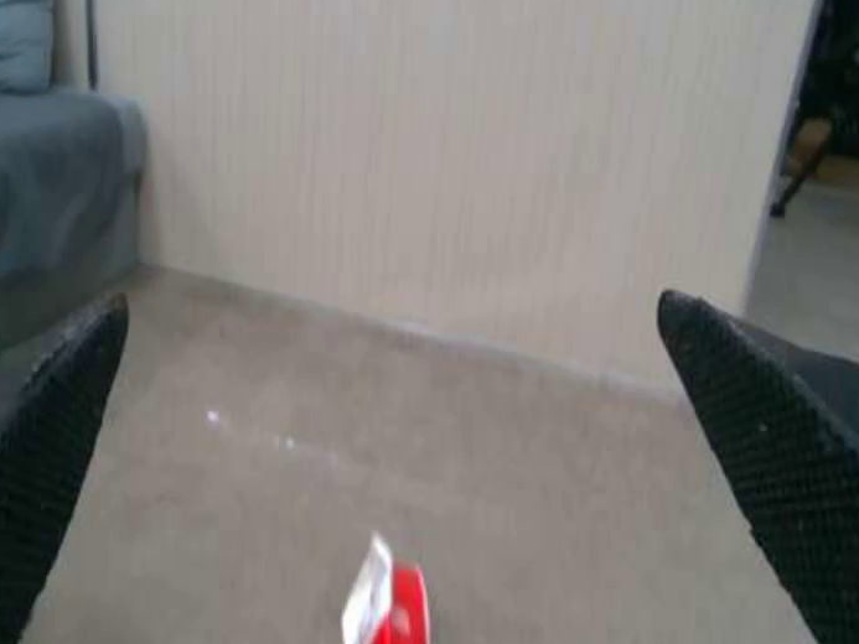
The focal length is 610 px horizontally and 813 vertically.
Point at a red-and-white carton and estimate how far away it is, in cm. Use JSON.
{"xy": [391, 623], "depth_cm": 63.2}
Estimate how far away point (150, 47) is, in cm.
129.8
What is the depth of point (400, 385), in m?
1.118
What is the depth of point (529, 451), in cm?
100.2
